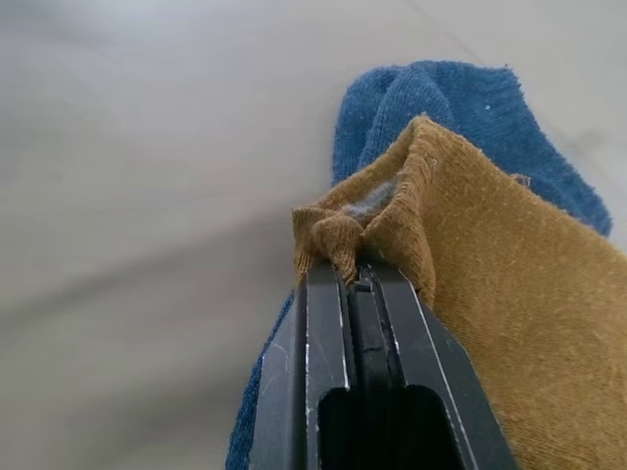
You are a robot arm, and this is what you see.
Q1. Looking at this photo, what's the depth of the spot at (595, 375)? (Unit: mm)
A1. 101 mm or so.

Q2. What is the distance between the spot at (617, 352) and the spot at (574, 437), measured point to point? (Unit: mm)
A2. Around 28 mm.

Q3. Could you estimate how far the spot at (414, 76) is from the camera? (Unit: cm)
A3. I'd say 14.3 cm.

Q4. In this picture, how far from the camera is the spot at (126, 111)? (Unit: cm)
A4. Approximately 13.1 cm.

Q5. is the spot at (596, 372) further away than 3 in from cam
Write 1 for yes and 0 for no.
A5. 1

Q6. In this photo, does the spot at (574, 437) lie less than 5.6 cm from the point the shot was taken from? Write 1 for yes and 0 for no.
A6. 0

